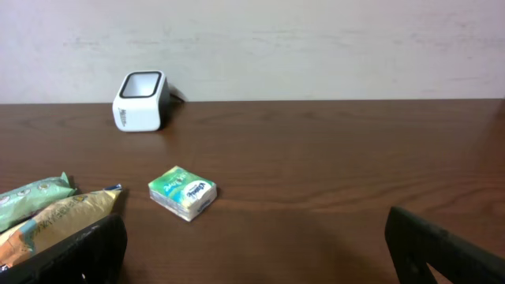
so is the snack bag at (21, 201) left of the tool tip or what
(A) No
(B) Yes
B
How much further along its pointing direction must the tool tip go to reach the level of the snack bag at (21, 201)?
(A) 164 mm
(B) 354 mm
A
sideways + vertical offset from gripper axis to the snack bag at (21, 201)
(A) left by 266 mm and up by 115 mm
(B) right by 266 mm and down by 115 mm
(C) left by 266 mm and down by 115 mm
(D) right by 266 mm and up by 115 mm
C
